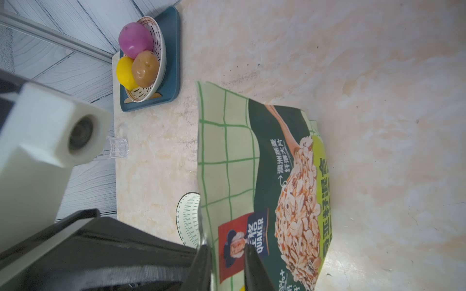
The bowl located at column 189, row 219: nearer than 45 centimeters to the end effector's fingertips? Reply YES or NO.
YES
